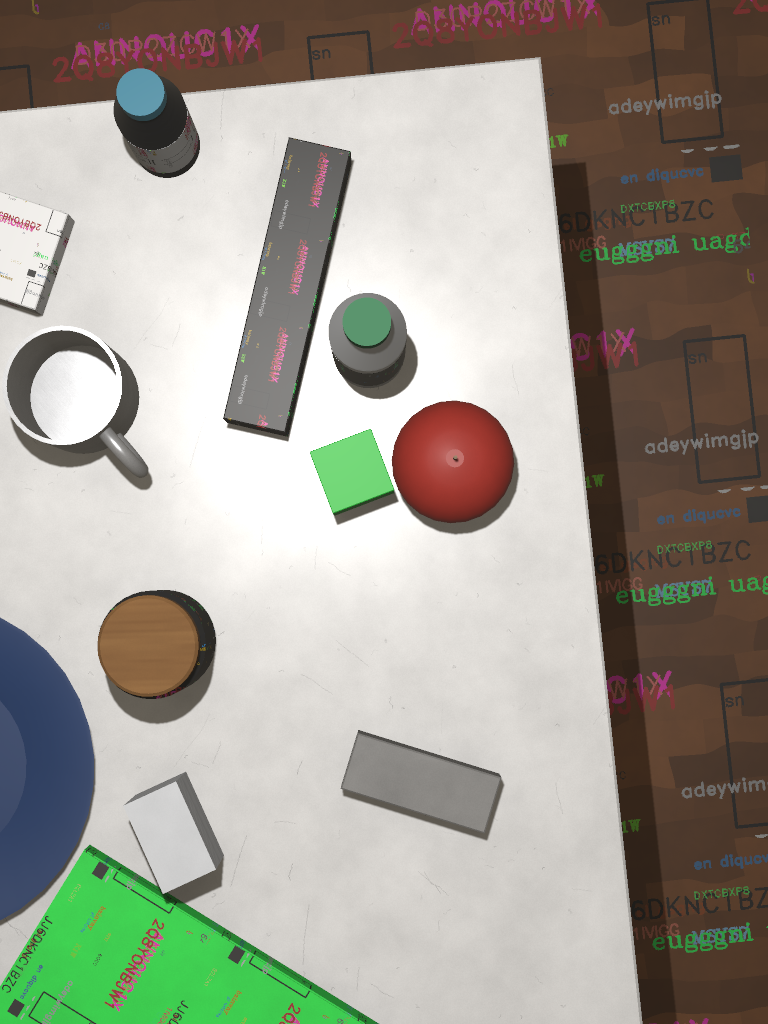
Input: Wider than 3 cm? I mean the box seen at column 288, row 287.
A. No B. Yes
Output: B. Yes
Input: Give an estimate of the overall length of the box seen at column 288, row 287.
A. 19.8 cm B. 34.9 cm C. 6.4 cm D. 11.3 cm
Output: A. 19.8 cm
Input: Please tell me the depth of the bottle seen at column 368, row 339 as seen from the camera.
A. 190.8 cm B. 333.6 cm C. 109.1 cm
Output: C. 109.1 cm
